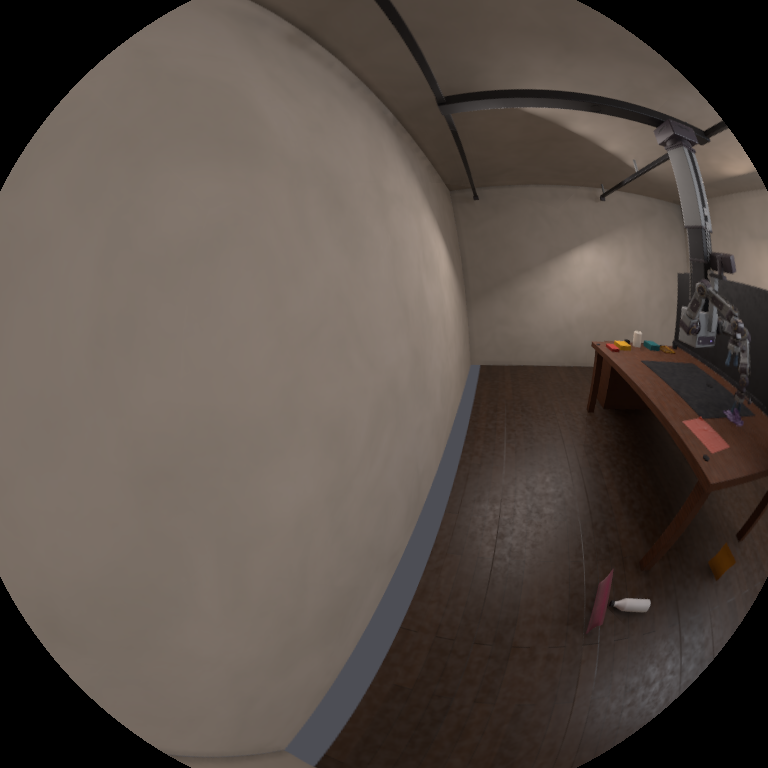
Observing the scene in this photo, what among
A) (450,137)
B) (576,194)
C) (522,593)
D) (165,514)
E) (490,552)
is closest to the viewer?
(165,514)

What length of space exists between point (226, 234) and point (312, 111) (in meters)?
0.60

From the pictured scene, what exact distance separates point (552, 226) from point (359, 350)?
344.3 centimetres

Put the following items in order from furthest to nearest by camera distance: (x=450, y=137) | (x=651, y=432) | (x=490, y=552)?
(x=651, y=432)
(x=450, y=137)
(x=490, y=552)

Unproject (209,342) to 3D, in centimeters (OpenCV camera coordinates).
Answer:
(-29.3, -7.0, 36.3)

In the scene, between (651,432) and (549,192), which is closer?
(651,432)

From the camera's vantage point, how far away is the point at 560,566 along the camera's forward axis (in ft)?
2.98

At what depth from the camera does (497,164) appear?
6.061 ft

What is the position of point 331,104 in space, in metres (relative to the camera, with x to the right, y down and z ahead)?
(-0.193, -1.029, 0.536)

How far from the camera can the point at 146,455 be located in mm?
255

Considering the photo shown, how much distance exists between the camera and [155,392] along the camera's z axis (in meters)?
0.28

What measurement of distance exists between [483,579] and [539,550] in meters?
0.36

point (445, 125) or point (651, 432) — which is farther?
point (651, 432)

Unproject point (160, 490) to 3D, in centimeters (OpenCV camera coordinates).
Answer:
(-34.2, 16.3, 26.8)

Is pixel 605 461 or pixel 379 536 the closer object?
pixel 379 536

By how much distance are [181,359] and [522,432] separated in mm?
2398

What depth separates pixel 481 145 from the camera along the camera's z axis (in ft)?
4.83

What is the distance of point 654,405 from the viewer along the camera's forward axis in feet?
2.82

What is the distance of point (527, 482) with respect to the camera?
60.90 inches

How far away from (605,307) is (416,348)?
326.7 centimetres

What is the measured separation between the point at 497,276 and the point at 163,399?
3685mm

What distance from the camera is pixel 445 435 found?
82.99 inches

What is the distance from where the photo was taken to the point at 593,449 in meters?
1.61
